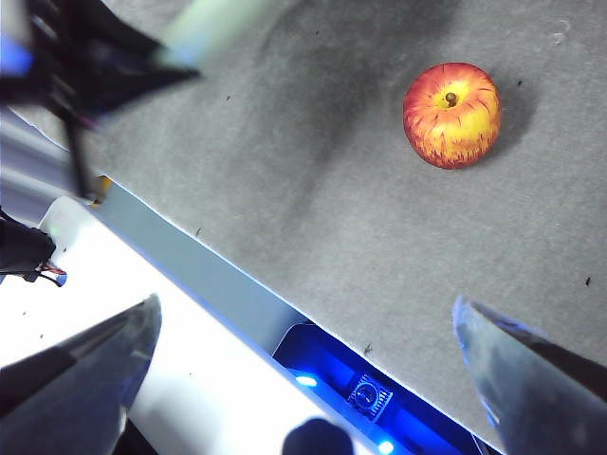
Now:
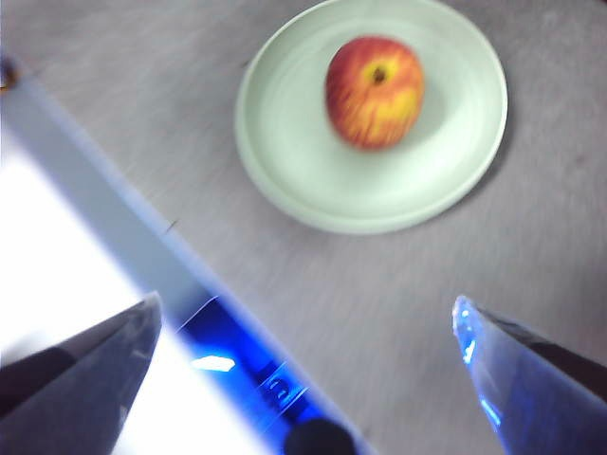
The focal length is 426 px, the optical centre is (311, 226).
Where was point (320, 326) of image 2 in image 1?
[316, 270]
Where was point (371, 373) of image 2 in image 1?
[361, 293]
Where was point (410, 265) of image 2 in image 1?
[374, 202]
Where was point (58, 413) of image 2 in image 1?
on the gripper
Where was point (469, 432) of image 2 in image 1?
on the gripper
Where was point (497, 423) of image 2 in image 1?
on the gripper
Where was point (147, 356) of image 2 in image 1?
on the gripper
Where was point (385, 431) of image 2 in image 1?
[382, 335]
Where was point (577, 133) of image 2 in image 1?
[482, 56]
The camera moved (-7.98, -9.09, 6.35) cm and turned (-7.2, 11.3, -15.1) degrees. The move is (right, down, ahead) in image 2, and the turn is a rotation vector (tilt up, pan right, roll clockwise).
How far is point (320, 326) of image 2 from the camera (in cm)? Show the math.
Match in image 1: (316, 270)
Lens distortion: small
Corrected for the turn = (316, 270) rotated by (7.2, -11.3, 15.1) degrees = (227, 206)
Parallax in y = 206 - 326 = -120 px
Pixels from centre = 206 - 226 = -20 px
Depth = (focal length × move down - pixels from centre × move ahead) / parallax = (426 × (-9.09) - (-20) × 6.35) / (-120) = (-3872.34 - (-127)) / (-120) = -3745.34 / (-120) = 31.2 cm
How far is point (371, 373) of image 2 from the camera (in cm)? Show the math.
Match in image 1: (361, 293)
Lens distortion: small
Corrected for the turn = (361, 293) rotated by (7.2, -11.3, 15.1) degrees = (265, 239)
Parallax in y = 239 - 373 = -134 px
Pixels from centre = 239 - 226 = 13 px
Depth = (focal length × move down - pixels from centre × move ahead) / parallax = (426 × (-9.09) - 13 × 6.35) / (-134) = (-3872.34 - 82.55) / (-134) = -3954.89 / (-134) = 29.5 cm
